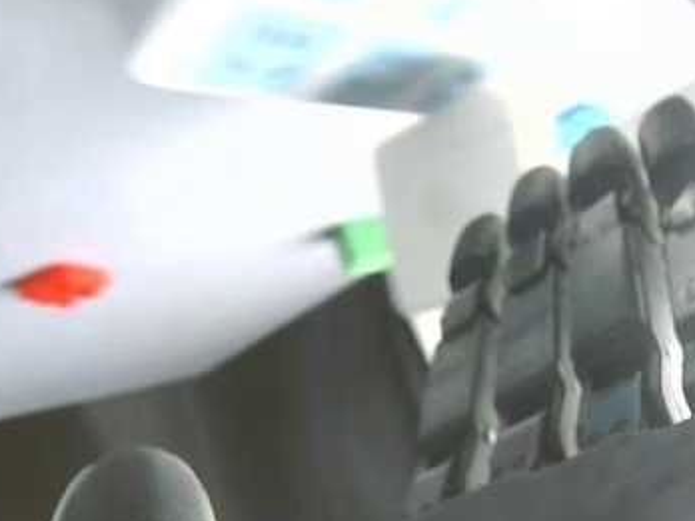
1. For this image, is the surface at (312,462) less than 41 centimetres away from the camera?
No
2. what depth is the surface at (192,334) at
No need to be exact. Say it as you would aloud.
Fifty-eight centimetres
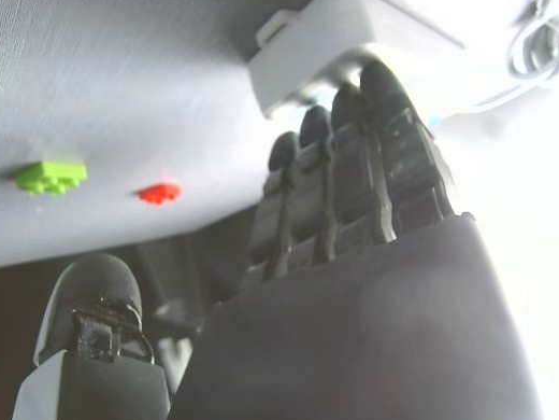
3. For this image, is the surface at (106,27) less than 20 centimetres away from the camera?
Yes
4. what depth is the surface at (71,135) at
No need to be exact. Say it as you would aloud.
Nineteen centimetres
